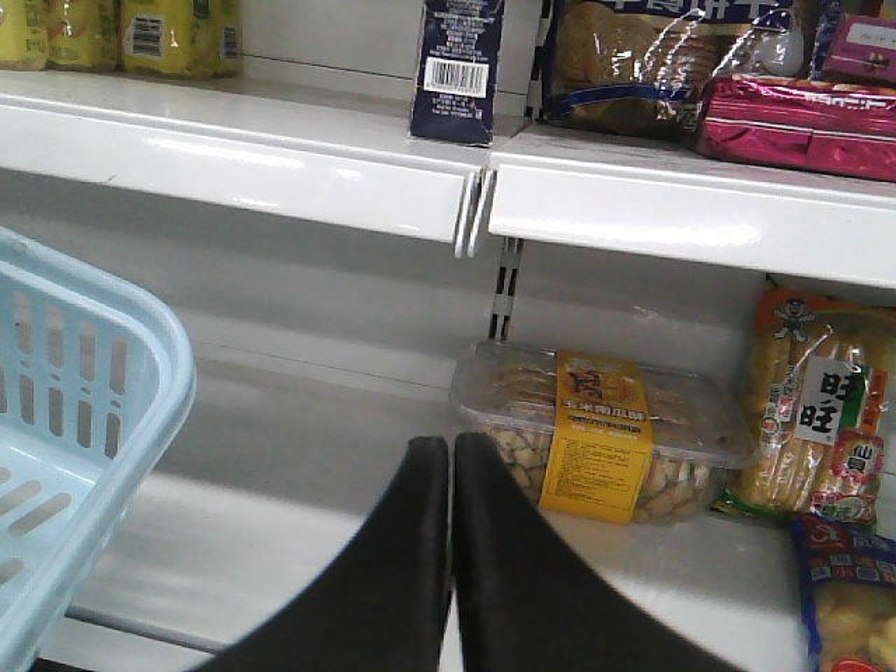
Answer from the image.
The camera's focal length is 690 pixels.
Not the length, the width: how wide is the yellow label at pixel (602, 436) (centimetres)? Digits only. 7.2
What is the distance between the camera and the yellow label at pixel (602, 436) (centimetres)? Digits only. 51.9
